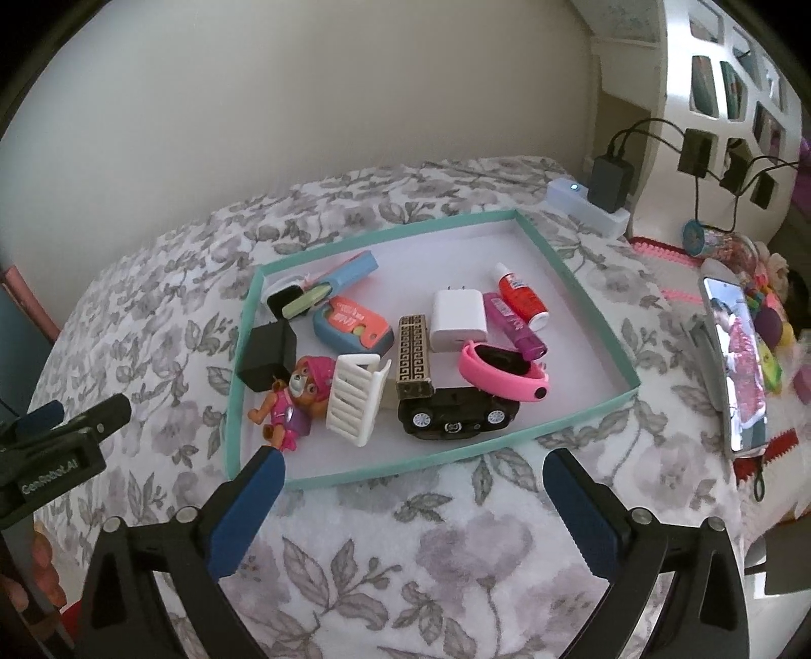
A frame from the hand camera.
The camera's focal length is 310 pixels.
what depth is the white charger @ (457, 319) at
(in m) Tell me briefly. In this image, the depth of the white charger @ (457, 319) is roughly 0.224m.
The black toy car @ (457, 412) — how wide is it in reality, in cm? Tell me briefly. Edge to edge, the black toy car @ (457, 412) spans 3.2cm.
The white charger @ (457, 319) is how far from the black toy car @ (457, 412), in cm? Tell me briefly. Measured point to point, the black toy car @ (457, 412) and the white charger @ (457, 319) are 7.3cm apart.
